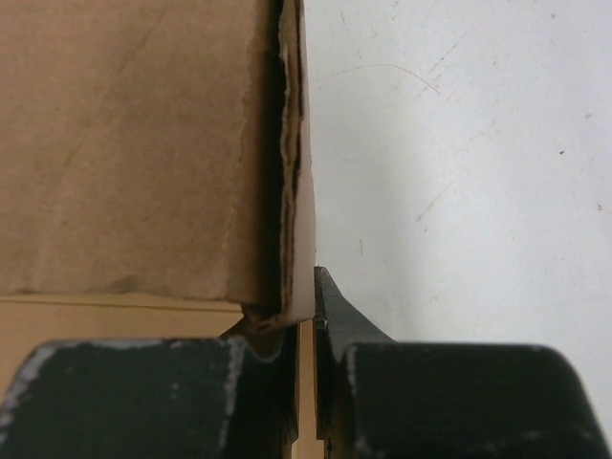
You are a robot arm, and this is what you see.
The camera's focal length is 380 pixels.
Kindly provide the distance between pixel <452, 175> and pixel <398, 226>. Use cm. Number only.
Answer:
4.6
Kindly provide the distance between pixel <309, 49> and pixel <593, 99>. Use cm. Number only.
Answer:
18.1
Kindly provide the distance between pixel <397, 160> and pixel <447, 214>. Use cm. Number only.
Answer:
4.5
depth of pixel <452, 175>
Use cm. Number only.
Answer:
22.8
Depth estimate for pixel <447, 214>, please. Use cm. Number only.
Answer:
22.6
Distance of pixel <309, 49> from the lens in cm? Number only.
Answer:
24.4
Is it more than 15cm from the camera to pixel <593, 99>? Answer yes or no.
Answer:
yes
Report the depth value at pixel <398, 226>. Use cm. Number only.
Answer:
22.7
